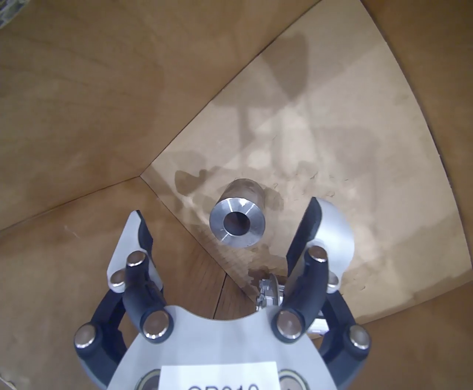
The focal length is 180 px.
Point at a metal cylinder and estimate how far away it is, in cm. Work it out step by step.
Pixel: (238, 222)
Endpoints: (210, 213), (263, 213)
Size in pixels = 263 − 210 = 53 px
Actual size ≈ 3.6 cm
Depth = focal length × actual size / size in pixels = 180 × 3.6 / 53 = 12.2 cm
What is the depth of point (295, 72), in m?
0.126
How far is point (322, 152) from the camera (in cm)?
14.3
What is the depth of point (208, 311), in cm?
15.7
